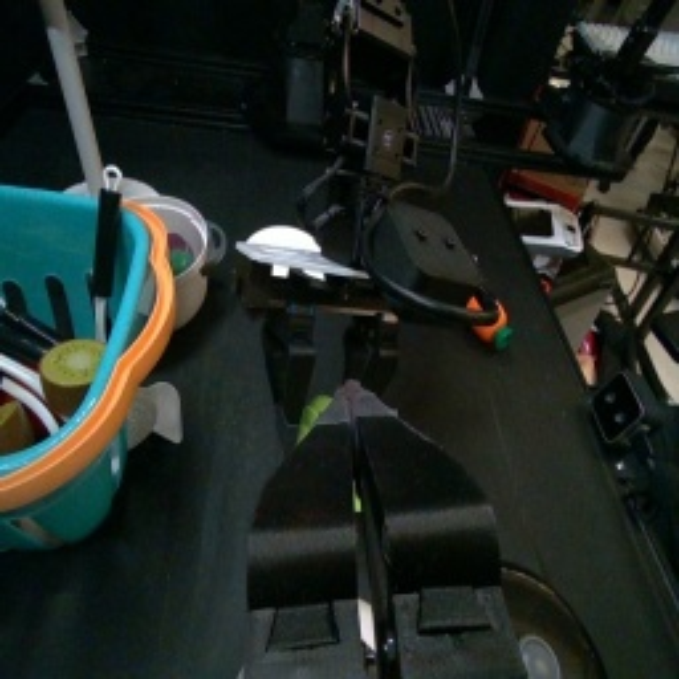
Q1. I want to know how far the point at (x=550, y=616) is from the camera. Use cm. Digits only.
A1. 27.9

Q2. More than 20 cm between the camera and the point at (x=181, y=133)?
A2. yep

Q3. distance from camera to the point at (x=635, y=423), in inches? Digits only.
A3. 14.3

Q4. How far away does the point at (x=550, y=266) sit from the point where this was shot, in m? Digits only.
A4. 0.802

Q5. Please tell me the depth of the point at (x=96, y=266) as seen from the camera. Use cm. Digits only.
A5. 28.2

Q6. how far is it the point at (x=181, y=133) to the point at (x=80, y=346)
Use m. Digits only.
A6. 0.395

